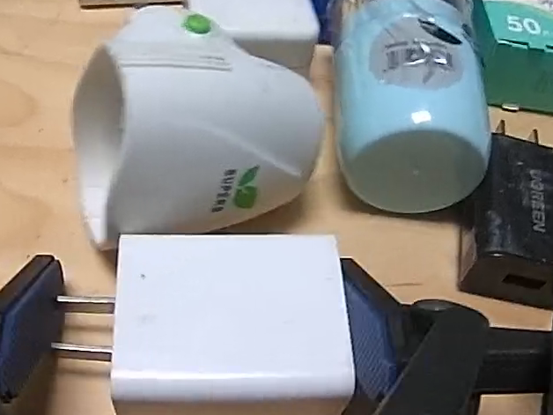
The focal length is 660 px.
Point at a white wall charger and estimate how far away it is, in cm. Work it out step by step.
Location: (231, 331)
Edge pixels: (114, 331), (349, 331)
Size in the image = 349 - 114 = 235 px
Physical size ~ 4.7 cm
Distance from the camera = focal length * physical size / size in the image = 660 * 4.7 / 235 = 13.2 cm
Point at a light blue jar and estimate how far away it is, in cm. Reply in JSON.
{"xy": [406, 93], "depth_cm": 16.1}
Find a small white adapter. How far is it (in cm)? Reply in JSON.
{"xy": [252, 12], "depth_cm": 19.5}
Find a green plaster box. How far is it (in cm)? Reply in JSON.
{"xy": [551, 22], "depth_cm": 20.3}
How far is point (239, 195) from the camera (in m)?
0.150
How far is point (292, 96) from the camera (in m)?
0.152
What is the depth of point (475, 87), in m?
0.165
